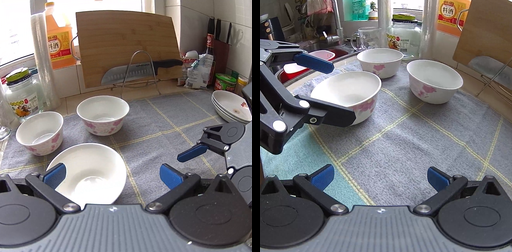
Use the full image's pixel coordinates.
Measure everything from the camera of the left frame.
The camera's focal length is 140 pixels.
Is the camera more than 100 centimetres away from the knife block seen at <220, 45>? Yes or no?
no
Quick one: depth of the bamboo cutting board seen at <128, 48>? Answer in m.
0.394 metres.
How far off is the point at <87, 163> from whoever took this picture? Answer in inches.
The point at <87, 163> sits about 8.4 inches away.
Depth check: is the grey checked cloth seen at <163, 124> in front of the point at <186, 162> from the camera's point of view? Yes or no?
no
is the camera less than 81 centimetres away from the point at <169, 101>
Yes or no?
yes
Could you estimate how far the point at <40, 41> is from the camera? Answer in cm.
Somewhere near 28.2 centimetres.
